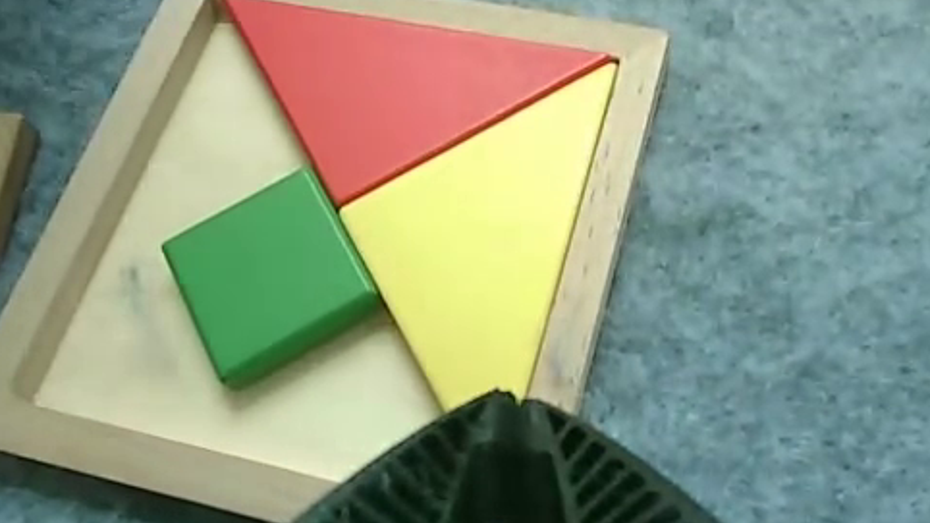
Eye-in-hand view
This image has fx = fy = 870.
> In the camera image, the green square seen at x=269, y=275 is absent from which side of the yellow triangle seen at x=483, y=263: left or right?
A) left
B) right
B
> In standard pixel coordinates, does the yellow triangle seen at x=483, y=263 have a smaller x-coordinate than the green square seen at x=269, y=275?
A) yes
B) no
B
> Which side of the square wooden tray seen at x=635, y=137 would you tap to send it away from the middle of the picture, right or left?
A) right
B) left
B
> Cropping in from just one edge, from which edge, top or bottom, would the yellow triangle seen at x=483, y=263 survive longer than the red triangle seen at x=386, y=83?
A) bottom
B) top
B
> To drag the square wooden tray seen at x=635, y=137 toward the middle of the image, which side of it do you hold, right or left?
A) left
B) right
A
